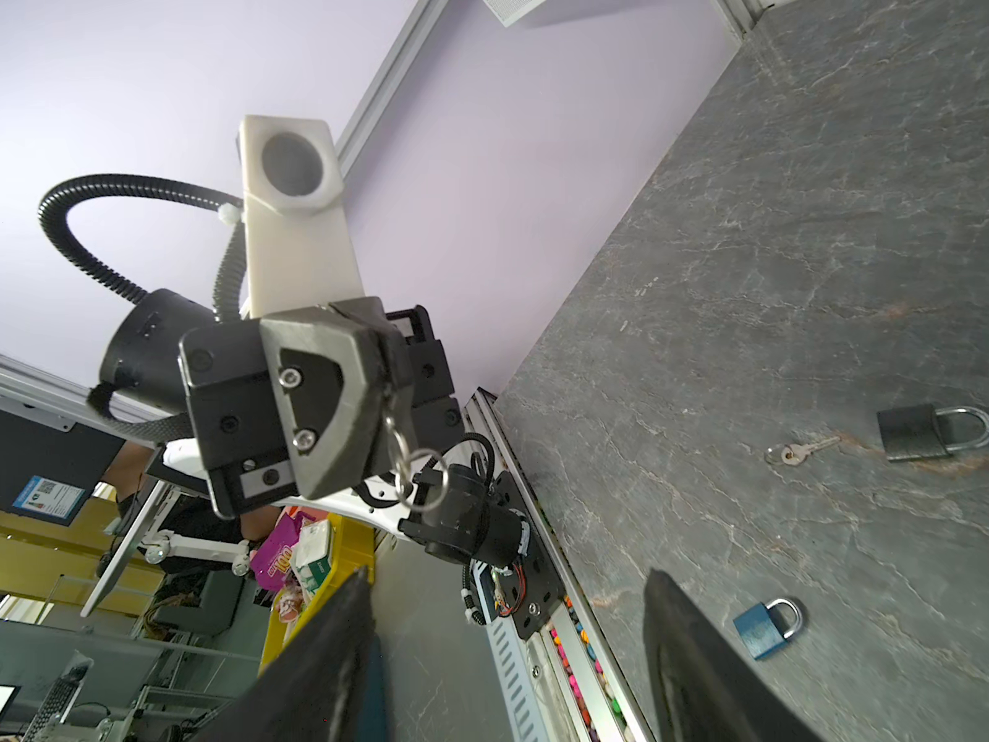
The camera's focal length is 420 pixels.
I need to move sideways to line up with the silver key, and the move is 22.3 centimeters to the right.
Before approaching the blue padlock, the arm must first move 17.2 centimeters to the right and 19.3 centimeters down.
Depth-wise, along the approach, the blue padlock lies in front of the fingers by 11.0 centimeters.
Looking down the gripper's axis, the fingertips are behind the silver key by 19.2 centimeters.
